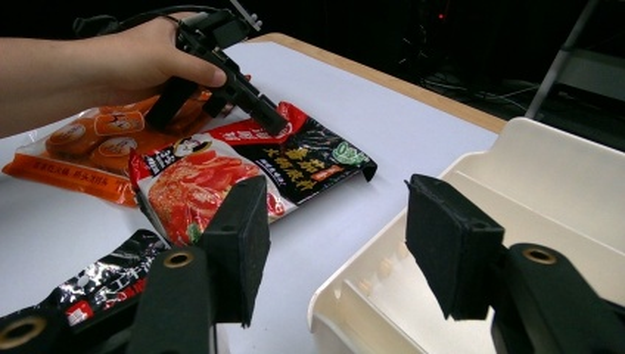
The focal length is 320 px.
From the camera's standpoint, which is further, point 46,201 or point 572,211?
point 46,201

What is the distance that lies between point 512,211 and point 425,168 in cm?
12.2

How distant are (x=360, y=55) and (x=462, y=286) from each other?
1714 millimetres

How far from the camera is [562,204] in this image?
252 mm

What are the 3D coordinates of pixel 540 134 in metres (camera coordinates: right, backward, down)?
(0.176, -0.245, -0.032)

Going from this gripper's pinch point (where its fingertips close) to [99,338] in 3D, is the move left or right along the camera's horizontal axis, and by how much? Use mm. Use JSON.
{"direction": "left", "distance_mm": 49}

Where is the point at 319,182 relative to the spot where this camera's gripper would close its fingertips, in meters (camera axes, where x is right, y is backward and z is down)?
(-0.002, -0.189, -0.002)

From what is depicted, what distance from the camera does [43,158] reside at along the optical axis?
0.34m

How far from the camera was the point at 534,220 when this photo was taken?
0.731 feet

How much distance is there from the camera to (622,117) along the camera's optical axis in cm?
163.1

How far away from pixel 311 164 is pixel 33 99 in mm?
251

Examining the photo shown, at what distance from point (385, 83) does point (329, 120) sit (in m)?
0.16

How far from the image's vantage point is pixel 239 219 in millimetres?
74

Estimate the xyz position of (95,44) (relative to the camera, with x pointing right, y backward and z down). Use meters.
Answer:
(-0.193, -0.283, -0.117)

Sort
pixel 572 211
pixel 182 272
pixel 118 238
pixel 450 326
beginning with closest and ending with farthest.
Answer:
pixel 182 272 < pixel 450 326 < pixel 572 211 < pixel 118 238

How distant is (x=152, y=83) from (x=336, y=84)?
267mm

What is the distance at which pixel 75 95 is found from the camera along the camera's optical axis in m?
0.29

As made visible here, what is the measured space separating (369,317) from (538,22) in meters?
2.03

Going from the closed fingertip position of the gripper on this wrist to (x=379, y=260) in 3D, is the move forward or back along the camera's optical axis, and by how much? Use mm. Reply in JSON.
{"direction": "forward", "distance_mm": 121}

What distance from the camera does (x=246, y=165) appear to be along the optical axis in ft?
0.97

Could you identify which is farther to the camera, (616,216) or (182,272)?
(616,216)

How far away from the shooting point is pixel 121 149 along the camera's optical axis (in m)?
0.33

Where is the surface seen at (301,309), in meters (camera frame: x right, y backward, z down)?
(-0.008, -0.234, 0.097)

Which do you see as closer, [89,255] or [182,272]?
[182,272]

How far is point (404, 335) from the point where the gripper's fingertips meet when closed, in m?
0.10

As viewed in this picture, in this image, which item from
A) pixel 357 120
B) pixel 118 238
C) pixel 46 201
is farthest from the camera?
pixel 357 120

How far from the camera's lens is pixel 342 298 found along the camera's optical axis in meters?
0.19
